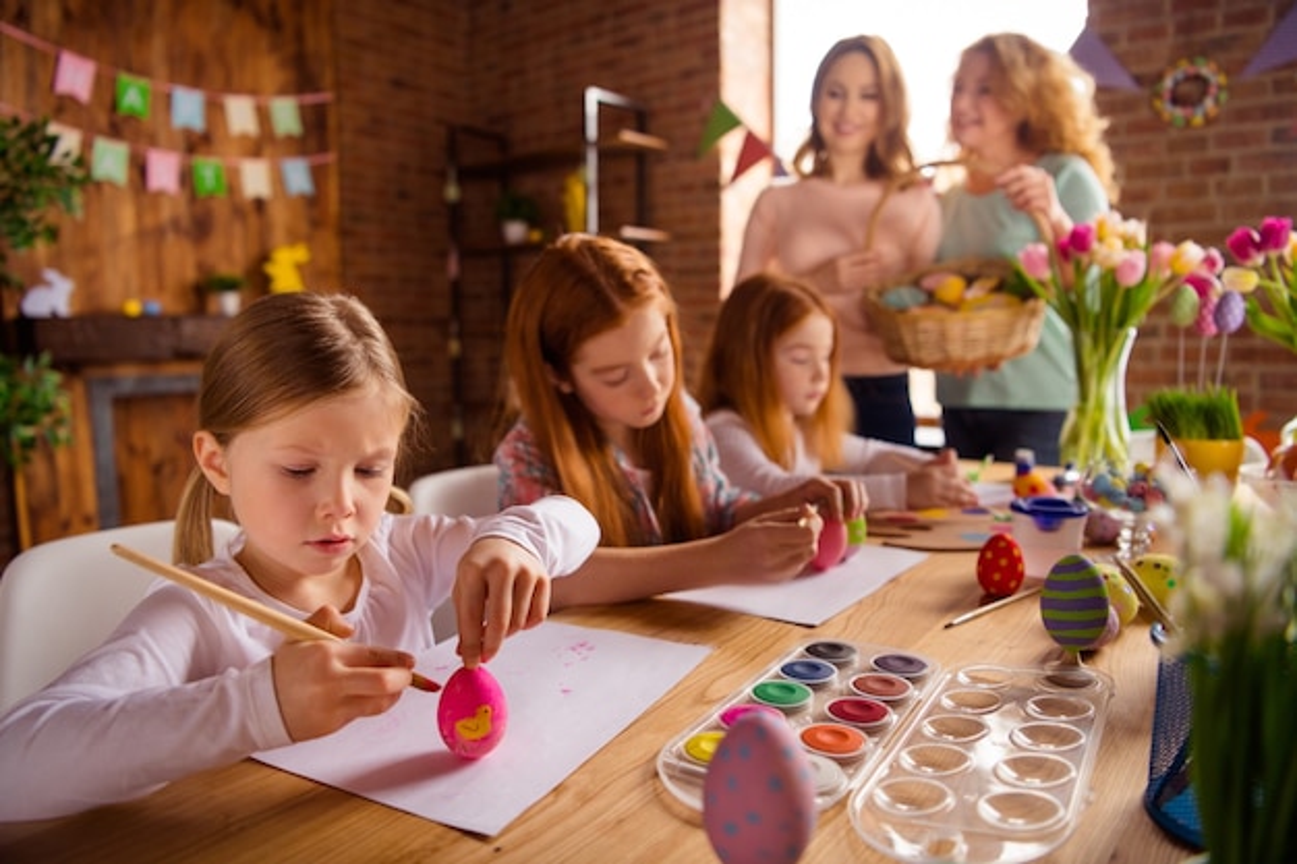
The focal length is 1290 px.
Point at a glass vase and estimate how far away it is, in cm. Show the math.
Position in the image: (1099, 400)
Opposite edges: (1092, 463), (1105, 334)
Apparent span = √((1105 − 1092)² + (463 − 334)²) = 130 px
Real span ≈ 20.3 cm
Depth = focal length × real span / apparent span = 1290 × 20.3 / 130 = 201.4 cm
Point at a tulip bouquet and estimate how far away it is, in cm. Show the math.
Position in the image: (1107, 315)
Opposite edges: (1084, 465), (1121, 216)
Apparent span = √((1121 − 1084)² + (465 − 216)²) = 252 px
Real span ≈ 38.9 cm
Depth = focal length × real span / apparent span = 1290 × 38.9 / 252 = 199.1 cm
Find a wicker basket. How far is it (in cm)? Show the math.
Position in the image: (956, 326)
Opposite edges: (873, 328), (1043, 322)
Apparent span = √((1043 − 873)² + (328 − 322)²) = 170 px
Real span ≈ 28.6 cm
Depth = focal length × real span / apparent span = 1290 × 28.6 / 170 = 217.0 cm
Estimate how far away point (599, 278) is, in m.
1.57
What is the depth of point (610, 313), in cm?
156.4
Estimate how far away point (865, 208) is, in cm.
251.9
